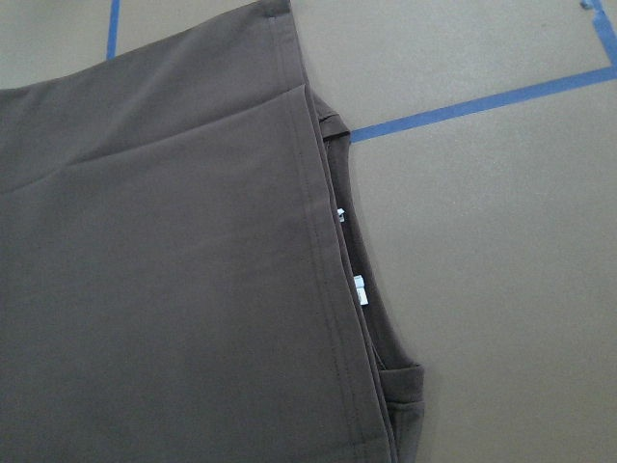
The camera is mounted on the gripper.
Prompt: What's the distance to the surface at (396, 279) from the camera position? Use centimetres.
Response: 28.0 cm

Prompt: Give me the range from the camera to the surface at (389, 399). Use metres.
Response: 0.257 m

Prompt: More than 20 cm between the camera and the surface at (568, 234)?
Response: Yep

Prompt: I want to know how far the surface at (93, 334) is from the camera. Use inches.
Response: 12.8 in

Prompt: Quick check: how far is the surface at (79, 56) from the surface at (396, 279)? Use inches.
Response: 15.3 in

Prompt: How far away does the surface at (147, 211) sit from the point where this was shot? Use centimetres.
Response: 35.2 cm

